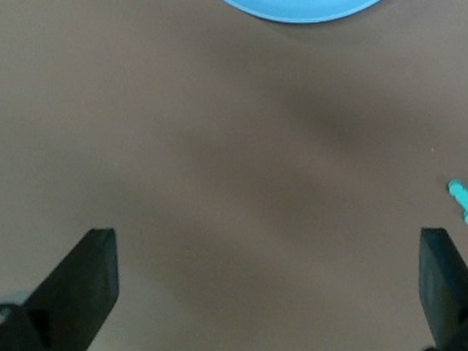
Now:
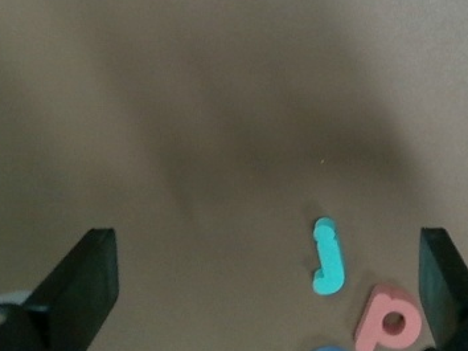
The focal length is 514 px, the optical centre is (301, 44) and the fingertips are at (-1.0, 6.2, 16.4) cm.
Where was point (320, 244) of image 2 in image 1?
[457, 196]
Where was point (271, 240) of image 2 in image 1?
[429, 208]
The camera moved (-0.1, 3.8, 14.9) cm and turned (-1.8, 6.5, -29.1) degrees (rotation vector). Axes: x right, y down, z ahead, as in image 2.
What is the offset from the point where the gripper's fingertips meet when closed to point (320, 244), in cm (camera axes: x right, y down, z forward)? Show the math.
In image 1: (457, 196)
Lens distortion: small
With the camera's turn undone = (457, 196) rotated by (1.8, -6.5, 29.1) degrees = (310, 217)
Parallax in y = 217 − 244 = -27 px
Pixels from centre = 217 − 44 = 173 px
Depth = (focal length × move down − pixels from centre × move ahead) ÷ parallax = (514 × 3.8 − 173 × 14.9) ÷ (-27) = (1953.2 − 2577.7) ÷ (-27) = -624.5 ÷ (-27) = 23.1 cm
Right of the camera = (x − centre x) × depth ÷ focal length = (320 − 301) × 23.1 ÷ 514 = 0.9 cm
Down from the camera = (y − centre y) × depth ÷ focal length = (244 − 44) × 23.1 ÷ 514 = 9.0 cm
From the fingertips = (right, down, depth) − fingertips = (0.9, 9.0, 23.1) − (-1.0, 6.2, 16.4) = (1.9, 2.8, 6.7) cm
Would the fingertips close on that exact spot? no
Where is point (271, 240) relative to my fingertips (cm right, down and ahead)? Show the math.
In image 1: (429, 208)
Lens distortion: small
With the camera's turn undone = (429, 208) rotated by (1.8, -6.5, 29.1) degrees = (281, 215)
Parallax in y = 215 − 240 = -25 px
Pixels from centre = 215 − 44 = 171 px
Depth = (focal length × move down − pixels from centre × move ahead) ÷ parallax = (514 × 3.8 − 171 × 14.9) ÷ (-25) = (1953.2 − 2547.9) ÷ (-25) = -594.7 ÷ (-25) = 23.8 cm
Right of the camera = (x − centre x) × depth ÷ focal length = (271 − 301) × 23.8 ÷ 514 = -1.4 cm
Down from the camera = (y − centre y) × depth ÷ focal length = (240 − 44) × 23.8 ÷ 514 = 9.1 cm
From the fingertips = (right, down, depth) − fingertips = (-1.4, 9.1, 23.8) − (-1.0, 6.2, 16.4) = (-0.4, 2.9, 7.4) cm
Would the fingertips close on that exact spot? no
